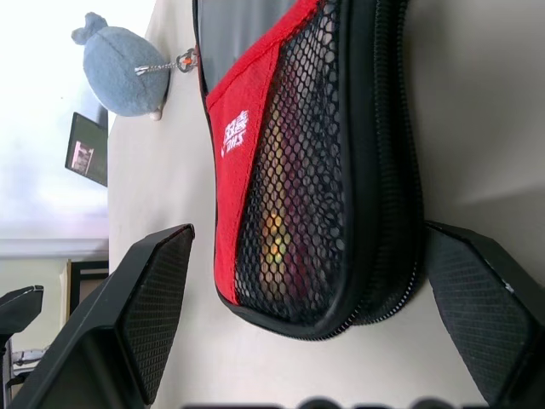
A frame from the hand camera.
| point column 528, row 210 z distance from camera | 83 mm |
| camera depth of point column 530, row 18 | 83 mm |
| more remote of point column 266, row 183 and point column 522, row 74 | Point column 266, row 183 |
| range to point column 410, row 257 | 94 mm |
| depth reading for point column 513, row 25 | 85 mm |
